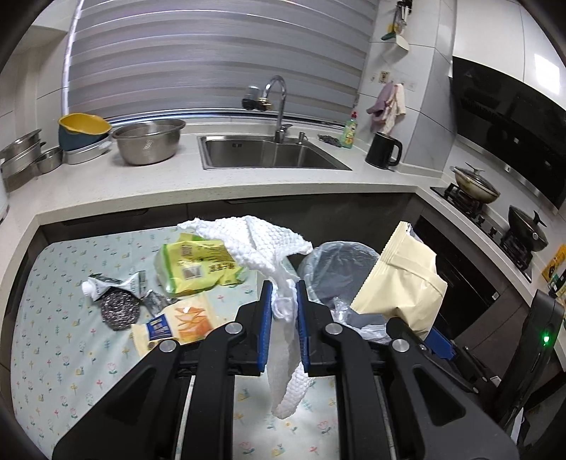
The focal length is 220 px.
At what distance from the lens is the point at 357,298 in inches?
7.22

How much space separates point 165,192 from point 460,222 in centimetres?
110.1

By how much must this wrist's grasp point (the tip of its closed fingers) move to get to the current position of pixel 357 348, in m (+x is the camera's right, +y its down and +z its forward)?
(0.025, 0.006, -0.066)

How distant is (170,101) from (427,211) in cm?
134.7

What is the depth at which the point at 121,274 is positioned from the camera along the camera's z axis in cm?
34.2

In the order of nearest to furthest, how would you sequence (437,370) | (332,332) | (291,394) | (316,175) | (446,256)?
(437,370) < (332,332) < (291,394) < (316,175) < (446,256)

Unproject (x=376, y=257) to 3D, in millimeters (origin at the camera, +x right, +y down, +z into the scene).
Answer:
(231, 69, 508)

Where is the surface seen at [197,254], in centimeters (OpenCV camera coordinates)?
(-14.7, 4.2, 34.9)

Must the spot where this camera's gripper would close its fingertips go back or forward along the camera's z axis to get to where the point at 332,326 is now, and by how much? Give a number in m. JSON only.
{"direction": "back", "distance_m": 0.054}

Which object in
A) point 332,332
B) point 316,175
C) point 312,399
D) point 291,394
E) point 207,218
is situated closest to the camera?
point 332,332

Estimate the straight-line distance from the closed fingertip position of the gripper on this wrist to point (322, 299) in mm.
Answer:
530

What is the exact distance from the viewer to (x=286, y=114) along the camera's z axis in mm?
1088

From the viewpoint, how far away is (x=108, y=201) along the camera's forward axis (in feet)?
1.36

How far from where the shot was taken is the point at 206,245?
344mm

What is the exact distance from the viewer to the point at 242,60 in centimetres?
81.1

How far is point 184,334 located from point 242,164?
2.922 feet

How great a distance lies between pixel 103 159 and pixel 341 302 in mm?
990

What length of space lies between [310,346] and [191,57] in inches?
44.54

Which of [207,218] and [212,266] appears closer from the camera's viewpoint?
[212,266]

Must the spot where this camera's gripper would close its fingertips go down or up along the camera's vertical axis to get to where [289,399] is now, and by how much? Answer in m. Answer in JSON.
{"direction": "down", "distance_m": 0.102}

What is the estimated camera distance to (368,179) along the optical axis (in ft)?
2.59

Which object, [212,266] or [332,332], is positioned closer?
[332,332]

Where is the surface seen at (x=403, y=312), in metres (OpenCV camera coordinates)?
(0.101, 0.069, 0.155)

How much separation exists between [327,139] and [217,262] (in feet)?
3.34

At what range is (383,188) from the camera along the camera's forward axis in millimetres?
813

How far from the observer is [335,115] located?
121.1 centimetres

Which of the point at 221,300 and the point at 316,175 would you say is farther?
the point at 316,175
